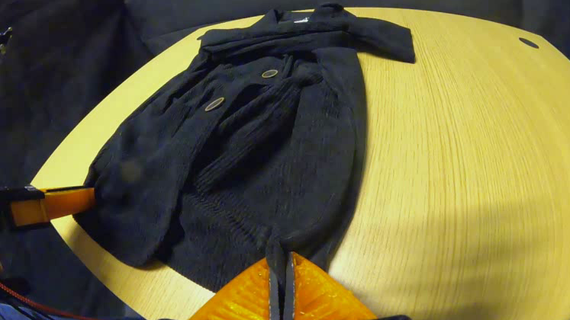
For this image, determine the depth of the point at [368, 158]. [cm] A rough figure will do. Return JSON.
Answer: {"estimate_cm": 19}
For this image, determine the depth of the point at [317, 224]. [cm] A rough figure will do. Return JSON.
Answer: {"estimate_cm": 15}
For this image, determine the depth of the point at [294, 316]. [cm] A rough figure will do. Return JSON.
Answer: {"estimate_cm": 8}
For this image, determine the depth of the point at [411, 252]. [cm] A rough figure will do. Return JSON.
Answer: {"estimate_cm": 13}
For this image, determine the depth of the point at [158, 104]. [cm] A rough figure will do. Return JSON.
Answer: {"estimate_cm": 31}
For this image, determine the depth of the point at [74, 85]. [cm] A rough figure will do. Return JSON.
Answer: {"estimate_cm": 68}
